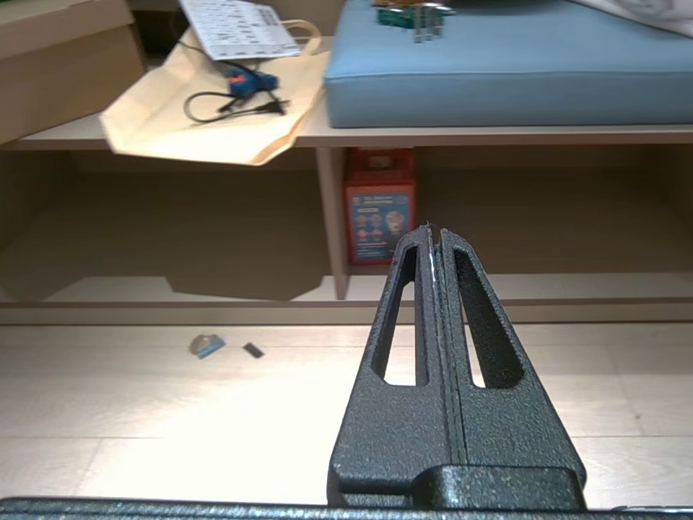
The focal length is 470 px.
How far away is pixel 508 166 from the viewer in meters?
1.239

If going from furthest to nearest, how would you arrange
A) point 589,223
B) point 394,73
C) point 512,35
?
point 589,223
point 512,35
point 394,73

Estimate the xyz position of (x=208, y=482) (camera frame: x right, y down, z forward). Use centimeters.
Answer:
(-21.5, 35.1, 76.2)

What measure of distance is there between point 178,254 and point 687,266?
1092 mm

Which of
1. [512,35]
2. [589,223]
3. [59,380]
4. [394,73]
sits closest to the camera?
[394,73]

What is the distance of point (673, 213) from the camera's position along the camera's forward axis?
1.045 m

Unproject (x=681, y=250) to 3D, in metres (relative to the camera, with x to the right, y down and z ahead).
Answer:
(0.725, -0.020, 0.952)

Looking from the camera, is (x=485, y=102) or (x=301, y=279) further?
(x=301, y=279)

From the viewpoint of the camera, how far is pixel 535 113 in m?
0.688

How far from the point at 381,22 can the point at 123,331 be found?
31.14 inches

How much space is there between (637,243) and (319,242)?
706 millimetres

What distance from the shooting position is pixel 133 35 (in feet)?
2.694

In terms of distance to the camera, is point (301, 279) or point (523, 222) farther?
point (523, 222)

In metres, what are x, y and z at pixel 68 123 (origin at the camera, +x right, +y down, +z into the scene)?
(-0.448, -0.221, 0.811)

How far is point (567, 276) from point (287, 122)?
62.8 centimetres

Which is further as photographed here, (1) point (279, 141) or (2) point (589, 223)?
(2) point (589, 223)

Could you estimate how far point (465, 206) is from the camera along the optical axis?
3.706ft

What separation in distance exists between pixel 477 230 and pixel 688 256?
45.1 cm

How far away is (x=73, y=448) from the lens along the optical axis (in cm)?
83.4

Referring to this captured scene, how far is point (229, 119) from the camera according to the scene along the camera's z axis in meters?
0.773

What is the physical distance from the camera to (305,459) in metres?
0.776

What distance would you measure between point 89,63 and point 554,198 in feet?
3.253

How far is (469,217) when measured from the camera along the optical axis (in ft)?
3.595
